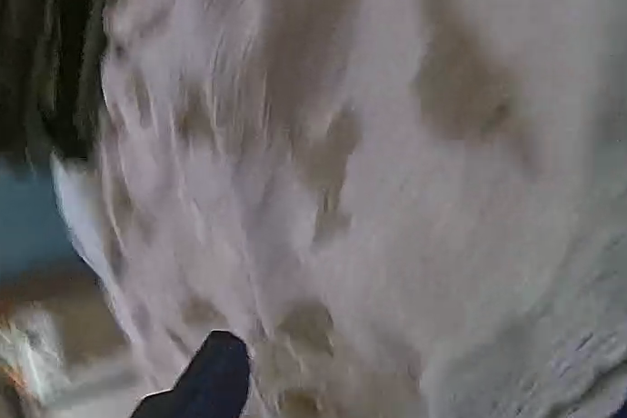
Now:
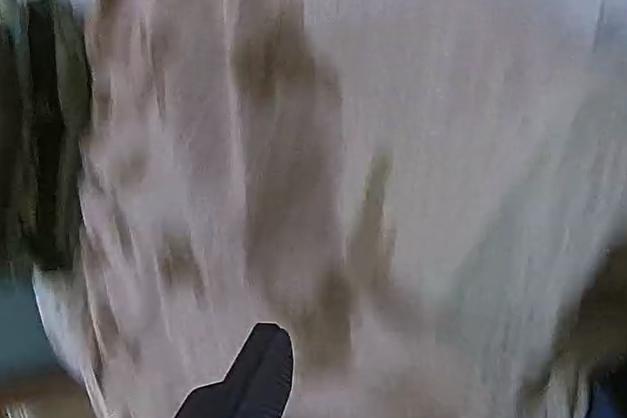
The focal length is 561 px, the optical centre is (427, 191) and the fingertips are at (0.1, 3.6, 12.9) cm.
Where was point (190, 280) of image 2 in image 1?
[205, 131]
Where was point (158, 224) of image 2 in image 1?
[175, 75]
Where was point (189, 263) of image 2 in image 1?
[204, 112]
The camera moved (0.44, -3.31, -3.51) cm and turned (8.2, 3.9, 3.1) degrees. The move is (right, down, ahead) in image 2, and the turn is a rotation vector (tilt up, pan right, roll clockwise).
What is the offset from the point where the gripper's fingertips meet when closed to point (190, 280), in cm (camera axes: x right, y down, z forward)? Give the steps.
In image 1: (205, 131)
Lens distortion: too large to triangulate
Depth by eye ≈ 27.5 cm
Right of the camera ≈ -12.5 cm
Down from the camera ≈ 4.7 cm
From the fingertips = (right, down, depth) - fingertips = (-12.5, 4.7, 27.5) - (0.1, 3.6, 12.9) = (-12.6, 1.1, 14.6) cm
Between the fingers? no
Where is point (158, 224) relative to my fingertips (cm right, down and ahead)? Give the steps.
In image 1: (175, 75)
Lens distortion: too large to triangulate
Depth by eye ≈ 29.1 cm
Right of the camera ≈ -15.2 cm
Down from the camera ≈ 1.9 cm
From the fingertips = (right, down, depth) - fingertips = (-15.2, 1.9, 29.1) - (0.1, 3.6, 12.9) = (-15.3, -1.7, 16.2) cm
Between the fingers? no
